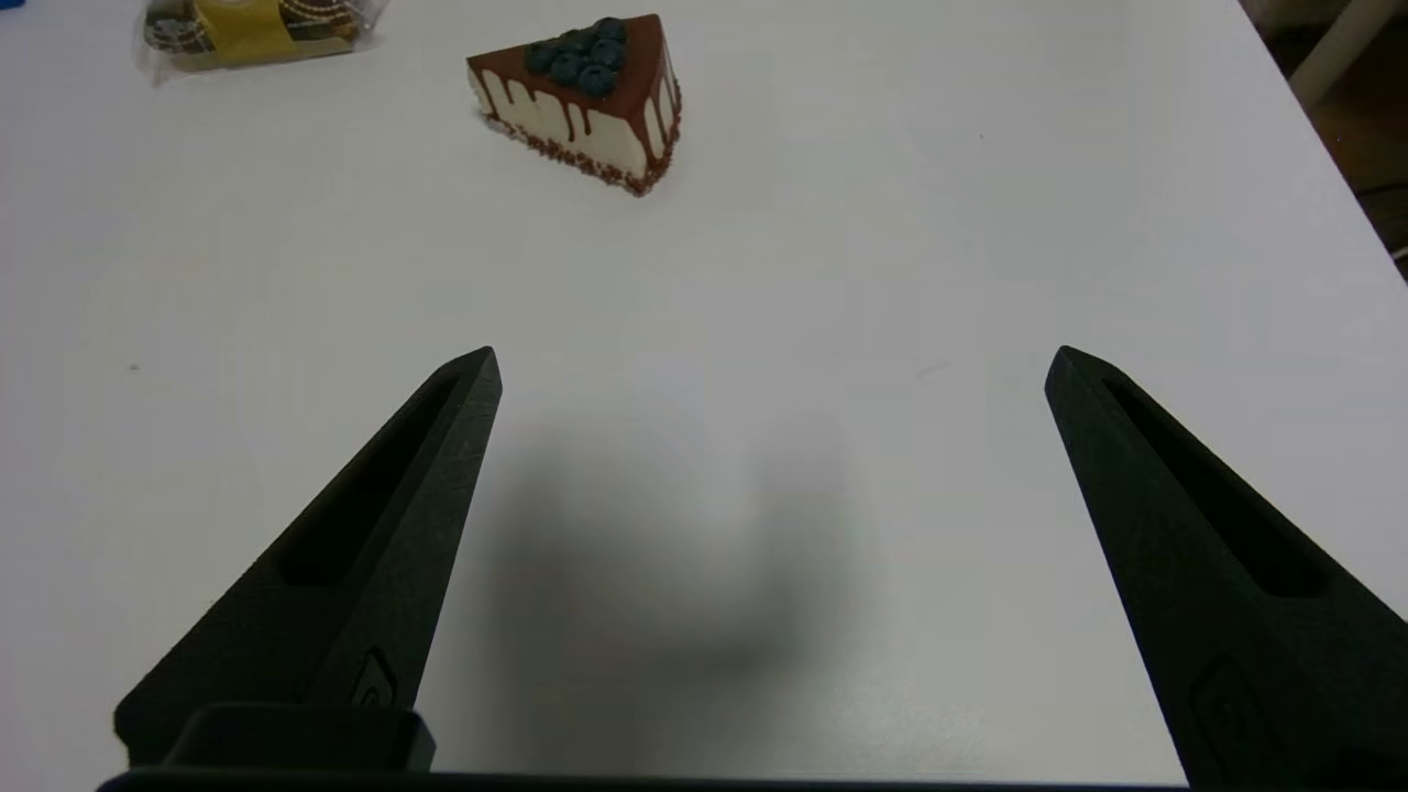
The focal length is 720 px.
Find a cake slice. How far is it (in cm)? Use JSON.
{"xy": [583, 100], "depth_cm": 30.1}
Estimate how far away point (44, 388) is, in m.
0.303
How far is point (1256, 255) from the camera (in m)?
0.302
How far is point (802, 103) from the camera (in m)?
0.356
